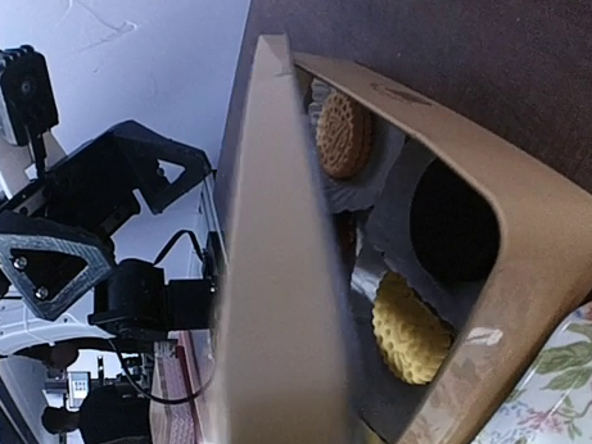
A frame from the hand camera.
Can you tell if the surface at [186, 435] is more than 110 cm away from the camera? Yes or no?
no

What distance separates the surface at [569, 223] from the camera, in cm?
approx. 9.2 cm

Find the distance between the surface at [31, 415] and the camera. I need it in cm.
approx. 390.8 cm

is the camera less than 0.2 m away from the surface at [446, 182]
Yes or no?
yes

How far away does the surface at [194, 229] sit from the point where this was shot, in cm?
approx. 73.5 cm

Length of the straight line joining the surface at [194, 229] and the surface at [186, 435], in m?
approx. 0.350 m

